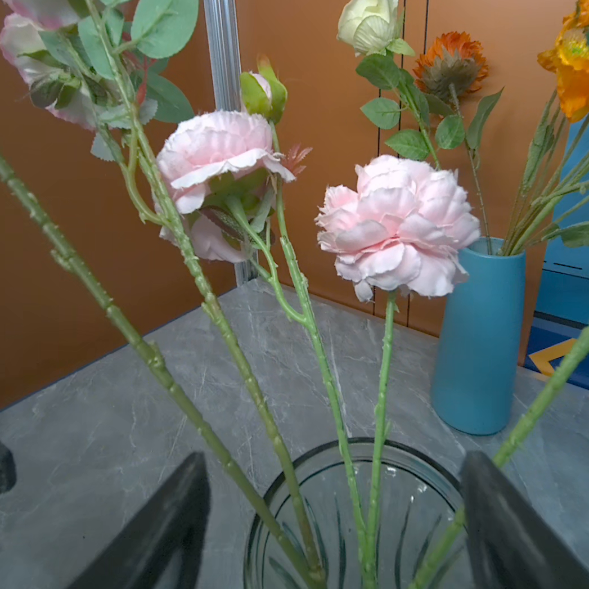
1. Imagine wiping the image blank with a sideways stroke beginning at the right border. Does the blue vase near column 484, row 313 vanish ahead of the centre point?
Yes
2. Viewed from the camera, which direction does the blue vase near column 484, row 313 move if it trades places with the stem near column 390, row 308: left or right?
Left
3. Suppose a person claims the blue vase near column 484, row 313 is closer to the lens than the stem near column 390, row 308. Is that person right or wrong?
Wrong
